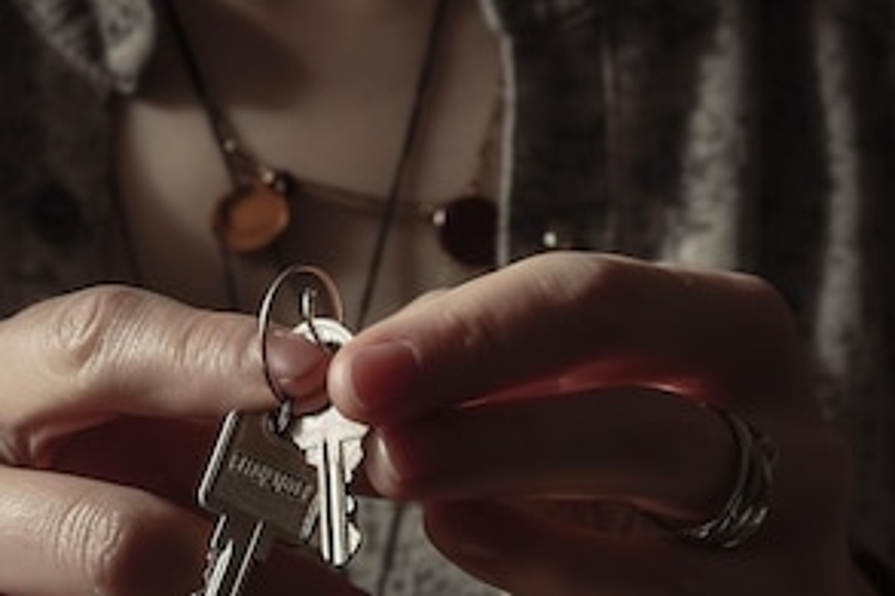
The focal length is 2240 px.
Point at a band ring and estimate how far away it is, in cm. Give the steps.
Location: (740, 490)
Opposite edges: (719, 545), (759, 429)
Size in pixels = √((759 − 719)² + (545 − 429)²) = 123 px
True size ≈ 1.8 cm
Distance from the camera = focal length × true size / size in pixels = 2240 × 1.8 / 123 = 32.8 cm
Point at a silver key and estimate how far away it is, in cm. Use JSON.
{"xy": [245, 521], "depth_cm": 30.9}
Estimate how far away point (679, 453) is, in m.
0.315
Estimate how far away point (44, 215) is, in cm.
44.1
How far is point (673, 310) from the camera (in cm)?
32.4
